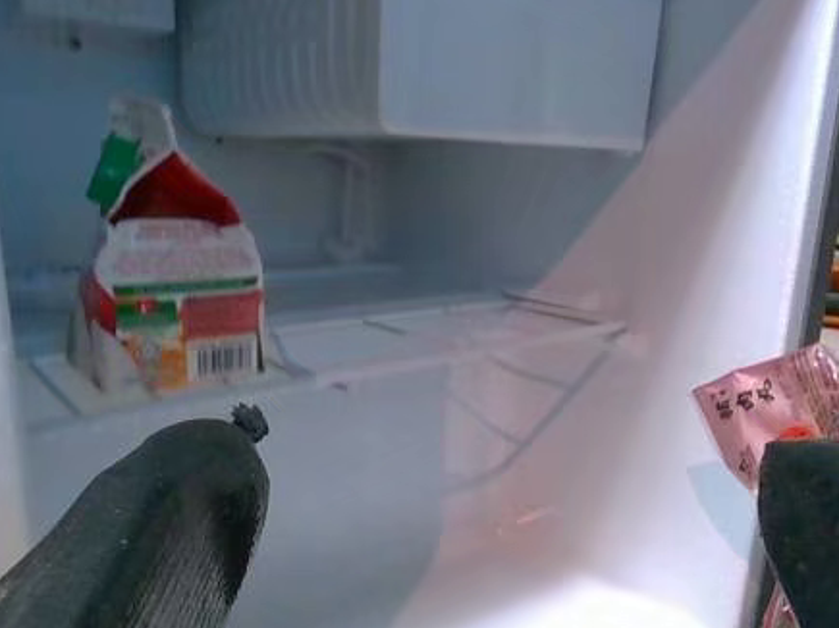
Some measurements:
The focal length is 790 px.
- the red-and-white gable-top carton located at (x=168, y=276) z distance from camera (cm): 32.5
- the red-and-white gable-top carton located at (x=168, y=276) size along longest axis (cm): 11.3
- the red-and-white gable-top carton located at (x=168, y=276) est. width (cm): 6.3
